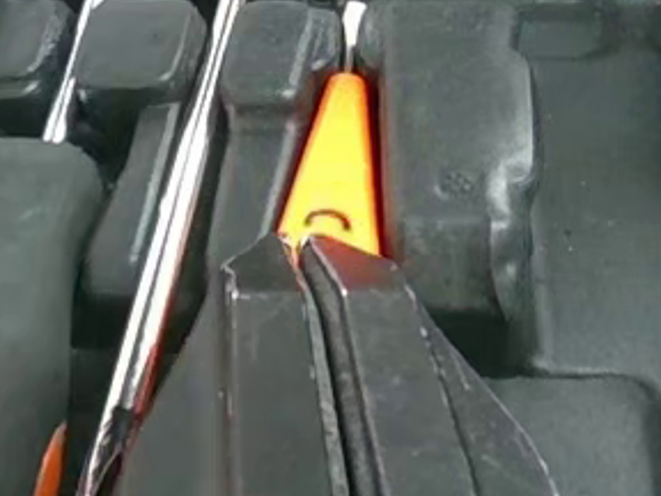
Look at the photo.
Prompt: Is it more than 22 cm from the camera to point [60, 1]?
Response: no

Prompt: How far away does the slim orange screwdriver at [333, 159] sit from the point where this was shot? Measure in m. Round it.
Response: about 0.12 m

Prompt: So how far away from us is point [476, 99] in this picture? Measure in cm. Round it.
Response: about 12 cm

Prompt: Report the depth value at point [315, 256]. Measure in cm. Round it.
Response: about 13 cm

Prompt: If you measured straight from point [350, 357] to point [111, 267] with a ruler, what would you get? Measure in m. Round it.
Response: about 0.04 m

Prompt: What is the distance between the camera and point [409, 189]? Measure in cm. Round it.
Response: about 12 cm

